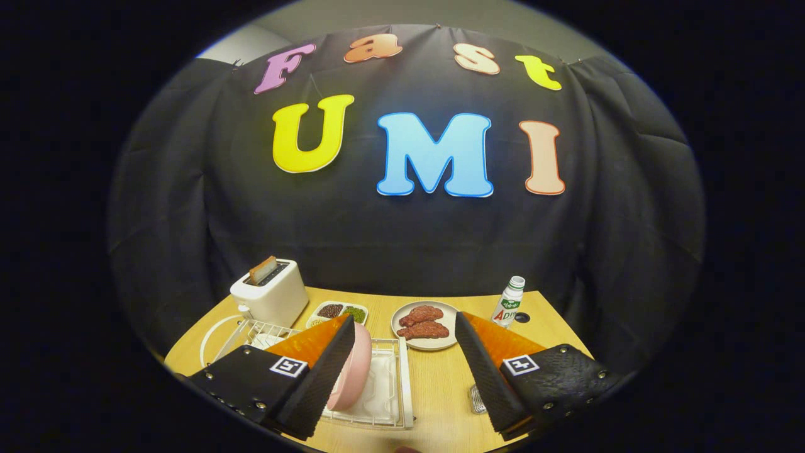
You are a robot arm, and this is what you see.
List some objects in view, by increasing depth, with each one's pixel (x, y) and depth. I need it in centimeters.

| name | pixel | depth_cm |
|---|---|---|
| white bottle | [505, 311] | 41.4 |
| bread slice | [259, 272] | 43.0 |
| white toaster | [281, 296] | 43.8 |
| brown fried meat | [426, 329] | 47.4 |
| white plate | [448, 320] | 52.6 |
| brown fried meat | [422, 313] | 53.8 |
| blue letter M | [461, 143] | 54.5 |
| yellow letter U | [287, 155] | 55.9 |

